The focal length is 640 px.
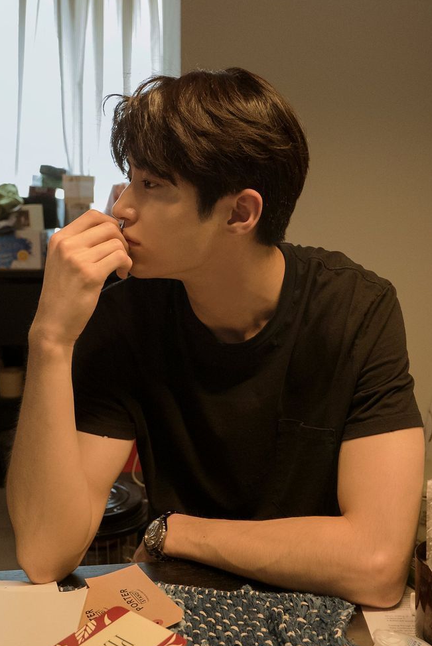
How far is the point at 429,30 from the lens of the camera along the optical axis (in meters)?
2.39

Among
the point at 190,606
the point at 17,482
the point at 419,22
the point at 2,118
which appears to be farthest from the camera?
the point at 2,118

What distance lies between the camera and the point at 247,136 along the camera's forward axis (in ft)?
3.70

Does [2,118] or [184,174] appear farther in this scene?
[2,118]

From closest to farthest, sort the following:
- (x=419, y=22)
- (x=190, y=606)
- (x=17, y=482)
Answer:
1. (x=190, y=606)
2. (x=17, y=482)
3. (x=419, y=22)

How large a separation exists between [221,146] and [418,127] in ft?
5.33

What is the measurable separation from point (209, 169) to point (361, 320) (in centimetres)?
40

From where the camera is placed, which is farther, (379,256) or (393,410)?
(379,256)

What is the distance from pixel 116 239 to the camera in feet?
3.62

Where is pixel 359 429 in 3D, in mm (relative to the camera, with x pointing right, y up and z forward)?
(241, -179, 1089)

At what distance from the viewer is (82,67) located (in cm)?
298

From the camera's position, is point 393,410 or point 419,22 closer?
point 393,410

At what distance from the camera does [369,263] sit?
2547 mm

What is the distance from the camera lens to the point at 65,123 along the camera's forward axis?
3000mm

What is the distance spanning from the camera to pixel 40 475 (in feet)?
3.34

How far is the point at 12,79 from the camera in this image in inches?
117

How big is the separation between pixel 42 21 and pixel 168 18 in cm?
65

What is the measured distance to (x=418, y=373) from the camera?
2.64m

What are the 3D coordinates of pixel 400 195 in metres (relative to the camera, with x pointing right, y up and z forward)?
(0.72, 0.50, 2.51)

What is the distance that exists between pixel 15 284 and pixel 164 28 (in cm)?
135

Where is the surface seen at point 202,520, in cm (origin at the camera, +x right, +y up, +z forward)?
(-2, -32, 104)

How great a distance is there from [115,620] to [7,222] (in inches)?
90.8

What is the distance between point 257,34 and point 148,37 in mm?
955
